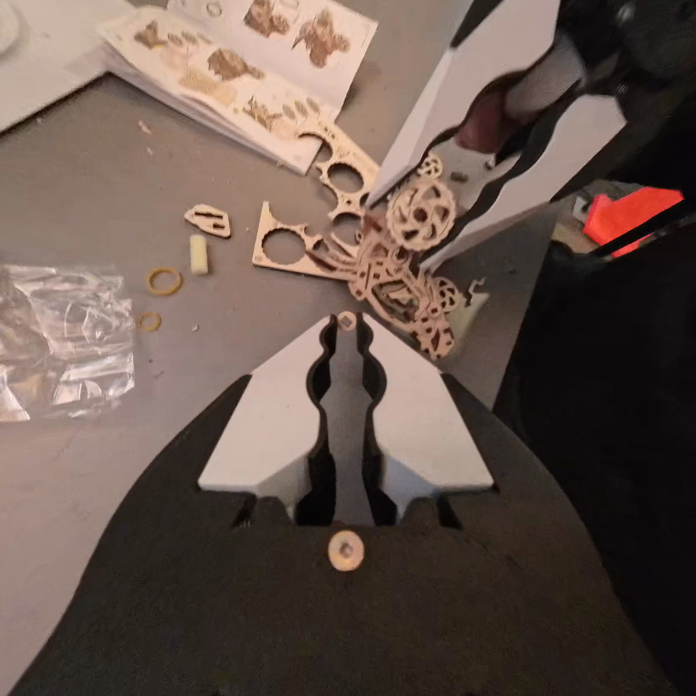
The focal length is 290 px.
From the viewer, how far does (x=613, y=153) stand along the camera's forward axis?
13.0 cm

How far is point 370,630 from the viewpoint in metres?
0.04

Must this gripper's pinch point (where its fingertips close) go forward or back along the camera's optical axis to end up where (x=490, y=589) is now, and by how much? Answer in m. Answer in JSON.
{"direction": "back", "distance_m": 0.107}

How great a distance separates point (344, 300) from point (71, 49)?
0.27 m

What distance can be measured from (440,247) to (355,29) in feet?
0.92

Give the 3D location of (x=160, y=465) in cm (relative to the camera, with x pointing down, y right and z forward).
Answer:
(2.7, -4.3, 6.7)

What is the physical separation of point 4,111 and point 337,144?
0.23m

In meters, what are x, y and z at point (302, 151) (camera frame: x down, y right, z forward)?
(-0.166, -0.038, 0.246)

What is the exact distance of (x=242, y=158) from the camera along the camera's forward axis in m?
0.23

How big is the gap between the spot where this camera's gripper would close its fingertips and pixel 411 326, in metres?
0.05

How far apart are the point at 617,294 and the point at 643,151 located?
117mm

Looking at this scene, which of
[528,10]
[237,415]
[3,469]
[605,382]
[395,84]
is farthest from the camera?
[395,84]

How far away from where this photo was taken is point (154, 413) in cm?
17.1

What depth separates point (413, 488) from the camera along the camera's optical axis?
65 mm

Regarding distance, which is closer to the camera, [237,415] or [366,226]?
[237,415]

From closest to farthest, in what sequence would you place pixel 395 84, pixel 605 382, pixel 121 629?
pixel 121 629, pixel 605 382, pixel 395 84

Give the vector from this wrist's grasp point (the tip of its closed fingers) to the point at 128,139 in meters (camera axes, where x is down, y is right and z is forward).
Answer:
(-0.137, -0.160, 0.061)

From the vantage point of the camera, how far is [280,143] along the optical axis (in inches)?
9.46

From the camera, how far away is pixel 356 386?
20.7cm

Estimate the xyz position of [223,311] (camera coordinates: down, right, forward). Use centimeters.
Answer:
(-2.4, -8.4, 19.8)

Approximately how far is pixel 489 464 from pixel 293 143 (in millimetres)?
278

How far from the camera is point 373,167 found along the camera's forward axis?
0.849 ft

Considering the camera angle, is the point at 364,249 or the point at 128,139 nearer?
the point at 364,249

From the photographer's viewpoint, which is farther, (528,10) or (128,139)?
(128,139)

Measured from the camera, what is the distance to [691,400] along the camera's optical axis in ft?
0.49

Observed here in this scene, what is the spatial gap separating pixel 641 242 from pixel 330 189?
1975 mm

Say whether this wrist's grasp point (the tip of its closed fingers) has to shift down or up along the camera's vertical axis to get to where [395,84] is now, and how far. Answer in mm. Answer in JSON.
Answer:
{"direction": "up", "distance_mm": 262}
